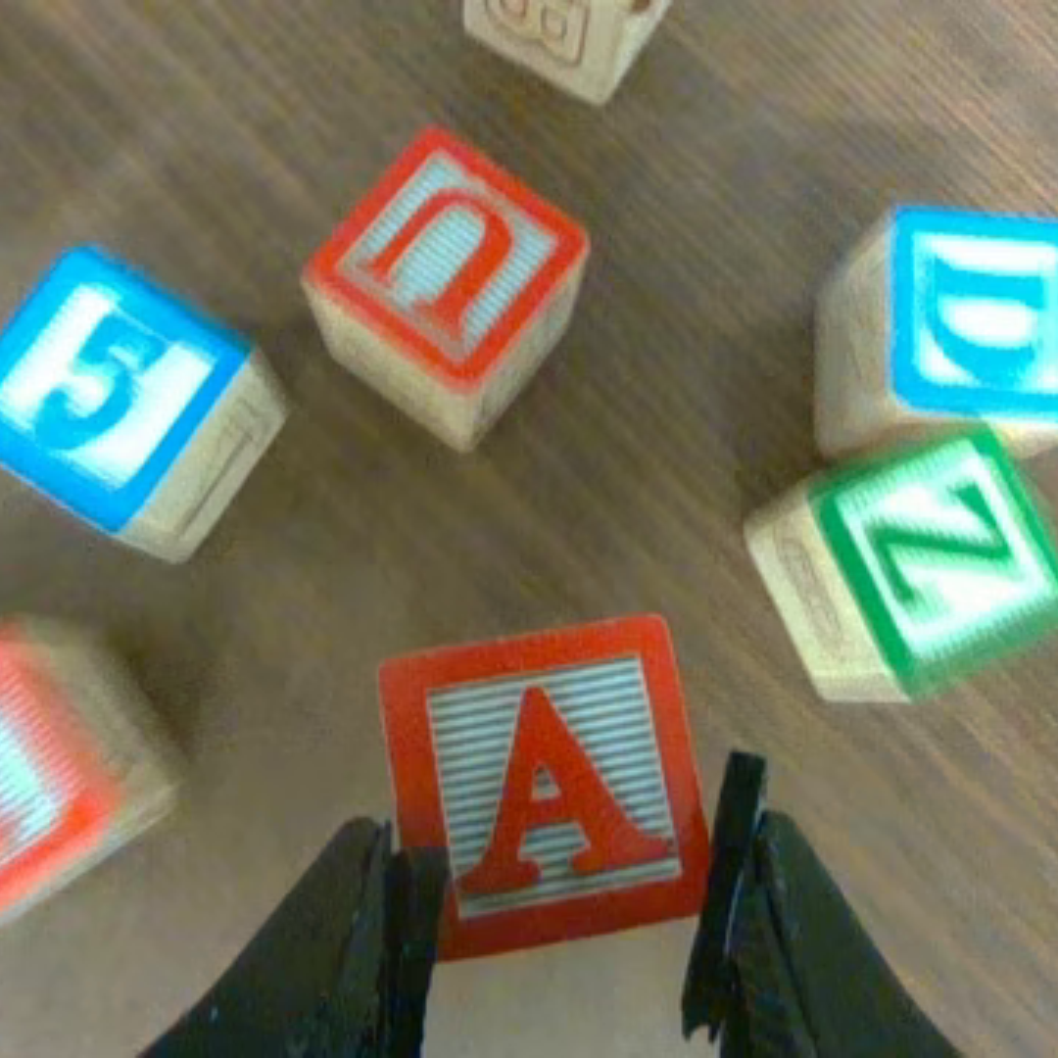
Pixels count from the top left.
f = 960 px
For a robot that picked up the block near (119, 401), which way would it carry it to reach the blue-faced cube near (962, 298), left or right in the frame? Right
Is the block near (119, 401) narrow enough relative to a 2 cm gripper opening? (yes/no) No
